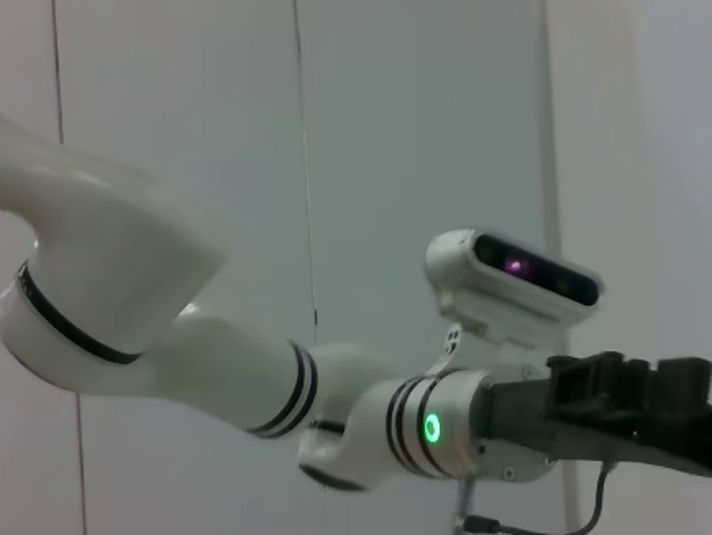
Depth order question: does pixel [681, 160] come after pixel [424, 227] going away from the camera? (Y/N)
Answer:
N.
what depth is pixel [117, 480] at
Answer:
131 centimeters.
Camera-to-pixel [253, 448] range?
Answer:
131 centimeters.
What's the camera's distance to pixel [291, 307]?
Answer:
138 centimeters.
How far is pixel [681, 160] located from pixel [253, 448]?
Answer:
67 centimeters.
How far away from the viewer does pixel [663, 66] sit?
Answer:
100 centimeters.
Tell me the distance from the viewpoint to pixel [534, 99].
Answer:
142 centimeters.
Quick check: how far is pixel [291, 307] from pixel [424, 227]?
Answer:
22 centimeters.
